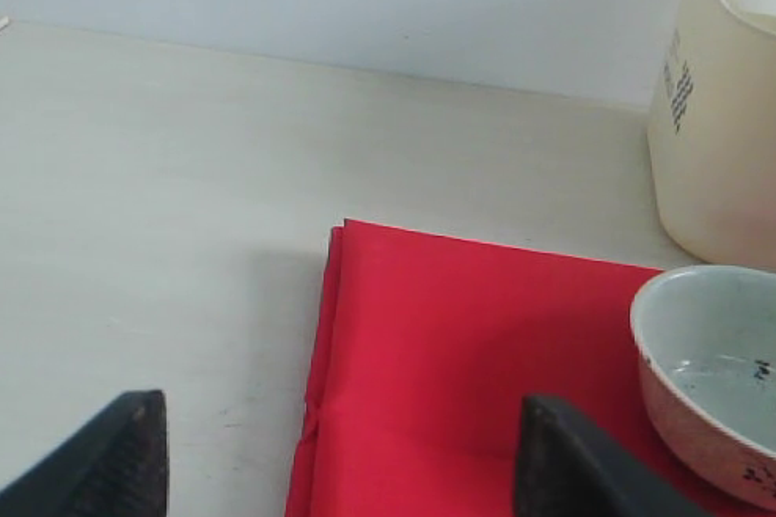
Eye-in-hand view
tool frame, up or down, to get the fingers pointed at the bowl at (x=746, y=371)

down

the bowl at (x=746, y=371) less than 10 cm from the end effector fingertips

no

